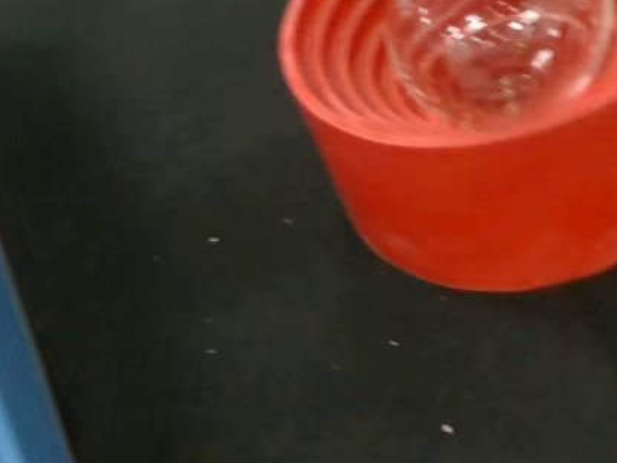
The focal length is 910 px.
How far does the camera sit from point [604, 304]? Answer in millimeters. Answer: 196 mm
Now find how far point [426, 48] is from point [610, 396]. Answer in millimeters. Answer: 83 mm
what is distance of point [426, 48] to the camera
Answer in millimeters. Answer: 199 mm
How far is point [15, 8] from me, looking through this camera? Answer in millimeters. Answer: 356 mm
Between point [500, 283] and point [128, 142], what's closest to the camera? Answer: point [500, 283]
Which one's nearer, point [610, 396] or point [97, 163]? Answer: point [610, 396]
